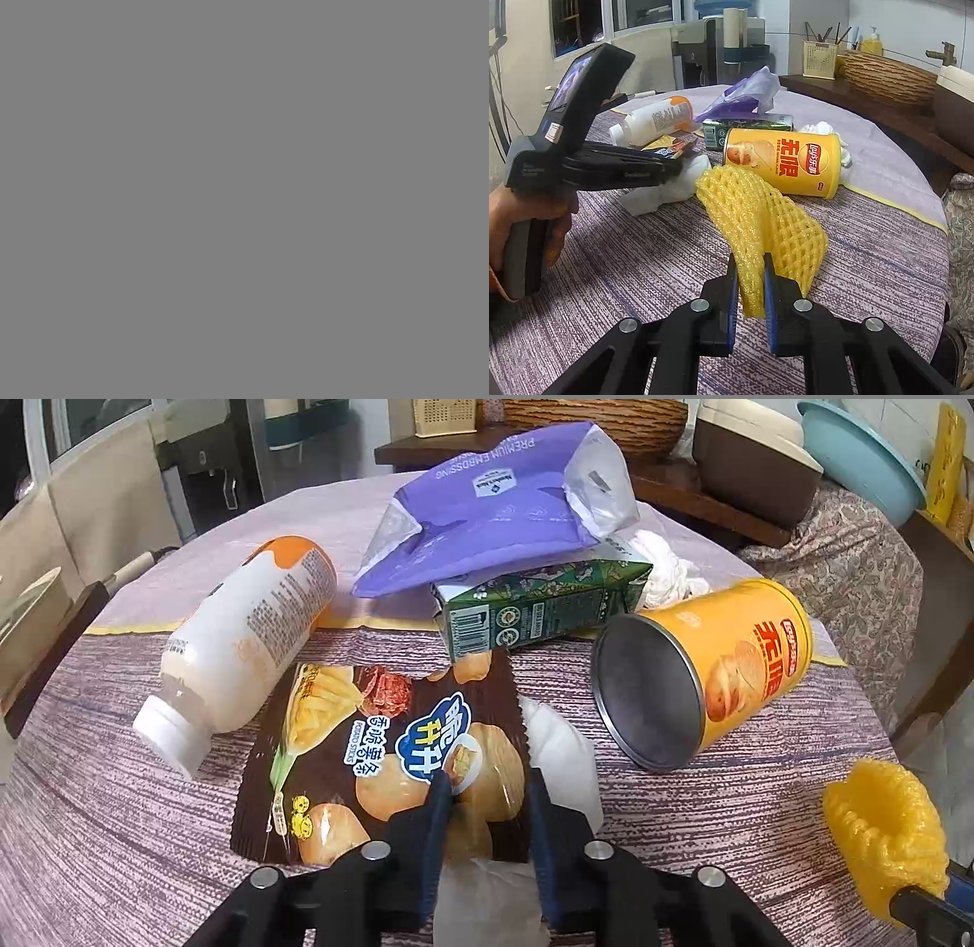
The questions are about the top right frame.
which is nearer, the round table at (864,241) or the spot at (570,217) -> I'd say the spot at (570,217).
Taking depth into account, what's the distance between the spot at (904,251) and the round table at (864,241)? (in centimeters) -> The distance is about 4.6cm.
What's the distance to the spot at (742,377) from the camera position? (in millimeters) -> It's 117mm away.
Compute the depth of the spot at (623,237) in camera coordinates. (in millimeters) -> I'd say 216mm.
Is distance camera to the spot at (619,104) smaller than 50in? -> yes
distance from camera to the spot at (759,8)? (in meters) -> It's roughly 0.790m from the lens.
